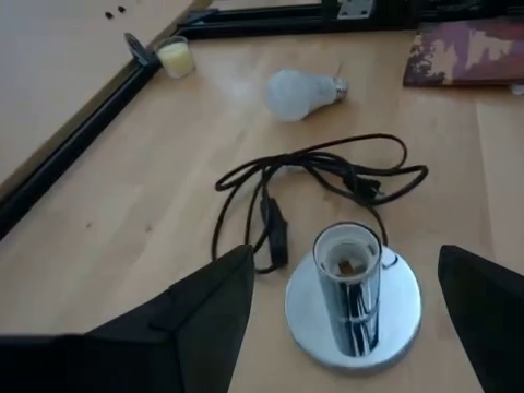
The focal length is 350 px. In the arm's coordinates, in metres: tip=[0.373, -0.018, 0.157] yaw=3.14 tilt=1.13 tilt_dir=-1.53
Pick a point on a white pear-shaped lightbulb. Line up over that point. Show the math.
White pear-shaped lightbulb: pixel (300, 93)
Going straight down, the gripper lands: below the image
Gap right in the image ≈ -0.034 m
Gap up in the image ≈ 0.292 m
Image right, in the arm's axes = (cos(yaw), sin(yaw)) = (cos(3.14), sin(3.14)) = (-1.000, 0.002)
Image up, in the arm's axes = (-sin(yaw), cos(yaw)) = (-0.002, -1.000)
Move = gap right × image right + gap up × image up = -0.034 × (-1.000, 0.002) + 0.292 × (-0.002, -1.000) = (0.033, -0.292) m
Goal = tip + move = (0.373, -0.018) + (0.033, -0.292) = (0.406, -0.310) m
Distance to move = √(0.033² + (-0.292)²) = 0.294 m
Lined up already (within 0.02 m)? 0.294 ≥ 0.02, so no
